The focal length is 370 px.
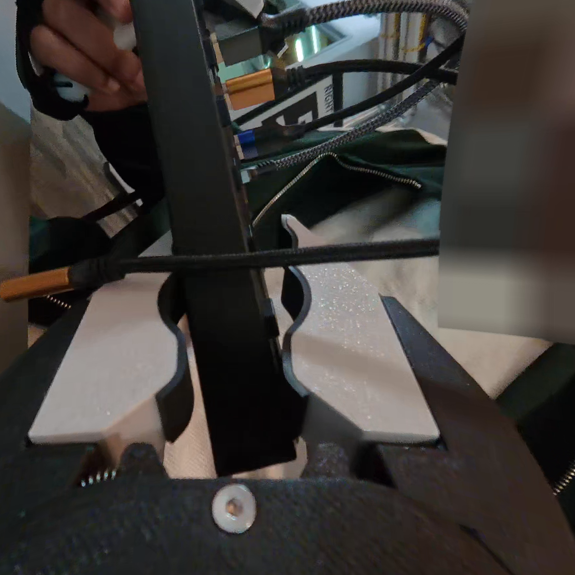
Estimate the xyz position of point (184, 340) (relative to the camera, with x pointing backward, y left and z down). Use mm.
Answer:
(-81, 24, 12)

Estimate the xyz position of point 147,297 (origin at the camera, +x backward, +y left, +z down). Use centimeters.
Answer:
(-9.0, 3.6, 0.2)

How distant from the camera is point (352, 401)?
2.87 inches

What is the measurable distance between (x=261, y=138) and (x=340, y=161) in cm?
20.9

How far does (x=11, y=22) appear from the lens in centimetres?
25.6

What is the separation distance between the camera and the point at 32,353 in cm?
7.3

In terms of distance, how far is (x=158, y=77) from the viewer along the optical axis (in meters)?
0.099

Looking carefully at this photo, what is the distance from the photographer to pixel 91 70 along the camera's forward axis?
18.3 centimetres

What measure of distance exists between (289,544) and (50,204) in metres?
0.588

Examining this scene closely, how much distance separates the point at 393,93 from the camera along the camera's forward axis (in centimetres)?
17.6

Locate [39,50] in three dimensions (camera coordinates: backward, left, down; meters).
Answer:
(-0.171, 0.133, -0.127)

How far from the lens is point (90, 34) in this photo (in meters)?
0.169

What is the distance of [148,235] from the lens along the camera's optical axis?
28.5 centimetres

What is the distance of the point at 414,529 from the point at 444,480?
13mm

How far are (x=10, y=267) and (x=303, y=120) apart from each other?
901mm

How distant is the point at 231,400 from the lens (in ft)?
0.306
